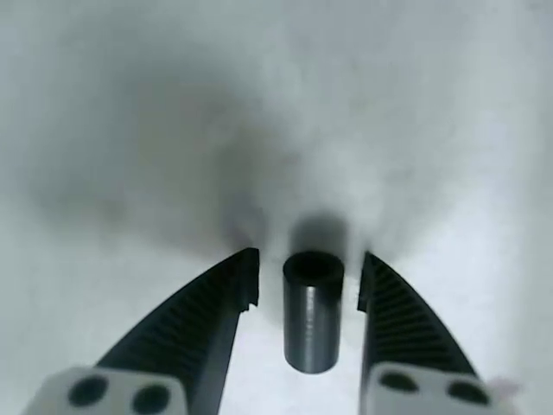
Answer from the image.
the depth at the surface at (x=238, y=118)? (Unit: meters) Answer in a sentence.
The estimated depth of the surface at (x=238, y=118) from the camera is 0.126 m.
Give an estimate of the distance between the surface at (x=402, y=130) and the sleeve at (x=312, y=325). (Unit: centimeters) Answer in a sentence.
Between the surface at (x=402, y=130) and the sleeve at (x=312, y=325), the distance is 7.0 cm.
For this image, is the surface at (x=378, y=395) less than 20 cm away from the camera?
Yes
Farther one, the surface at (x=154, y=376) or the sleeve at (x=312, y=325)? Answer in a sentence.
From the camera's viewpoint, the farther of the surface at (x=154, y=376) and the sleeve at (x=312, y=325) is the sleeve at (x=312, y=325).
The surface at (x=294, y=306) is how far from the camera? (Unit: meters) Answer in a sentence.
From the lens, the surface at (x=294, y=306) is about 0.129 m away.
